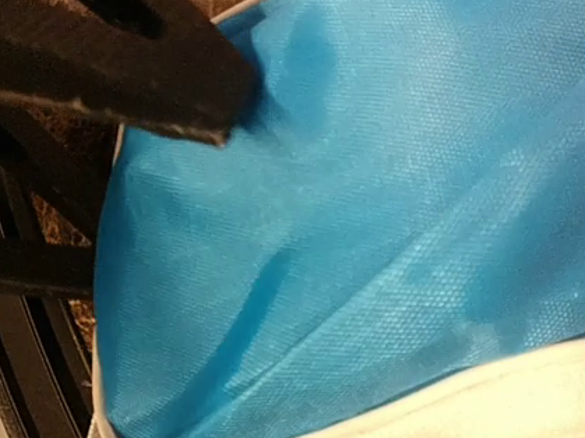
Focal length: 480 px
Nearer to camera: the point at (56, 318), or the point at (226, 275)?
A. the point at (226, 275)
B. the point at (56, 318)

A

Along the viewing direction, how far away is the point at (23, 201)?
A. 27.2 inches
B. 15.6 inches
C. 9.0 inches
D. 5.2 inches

D

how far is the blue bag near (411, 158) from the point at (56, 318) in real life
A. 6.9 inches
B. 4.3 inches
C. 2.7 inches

B

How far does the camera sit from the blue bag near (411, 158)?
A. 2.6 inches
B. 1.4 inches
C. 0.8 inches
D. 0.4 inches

A

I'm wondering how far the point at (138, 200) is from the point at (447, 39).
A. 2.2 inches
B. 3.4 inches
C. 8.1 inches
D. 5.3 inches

A

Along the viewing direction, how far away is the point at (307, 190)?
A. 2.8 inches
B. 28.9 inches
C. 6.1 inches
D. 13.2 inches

A

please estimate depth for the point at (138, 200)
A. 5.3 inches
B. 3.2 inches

B

